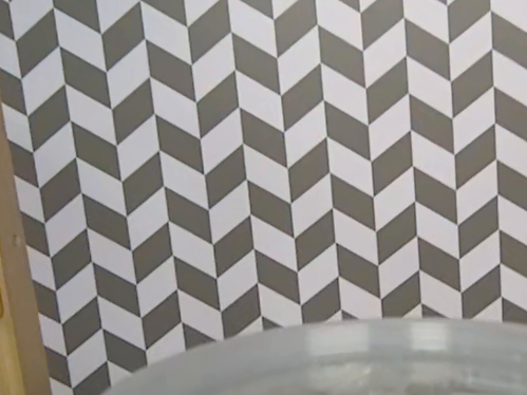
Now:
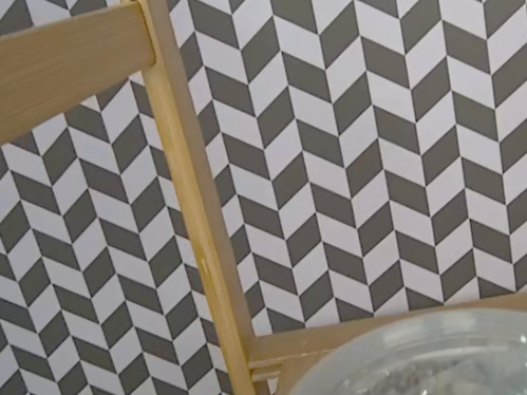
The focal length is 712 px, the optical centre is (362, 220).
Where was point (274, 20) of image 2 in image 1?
[169, 226]
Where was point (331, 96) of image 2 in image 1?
[220, 304]
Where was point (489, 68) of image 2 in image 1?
[379, 292]
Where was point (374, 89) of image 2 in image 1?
[264, 301]
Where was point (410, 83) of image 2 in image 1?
[300, 299]
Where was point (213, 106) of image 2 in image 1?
[100, 301]
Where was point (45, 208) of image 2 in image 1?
out of view
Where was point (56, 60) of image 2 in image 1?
out of view
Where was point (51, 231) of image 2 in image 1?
out of view
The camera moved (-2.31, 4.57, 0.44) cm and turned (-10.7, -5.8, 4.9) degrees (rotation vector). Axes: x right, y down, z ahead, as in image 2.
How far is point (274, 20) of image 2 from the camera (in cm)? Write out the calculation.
In image 1: (169, 226)
Lens distortion: small, but non-square pixels can throw off triangulation
Estimated depth ≈ 44.9 cm
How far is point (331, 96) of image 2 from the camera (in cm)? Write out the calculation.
In image 1: (220, 304)
Lens distortion: small, but non-square pixels can throw off triangulation
Estimated depth ≈ 46.5 cm
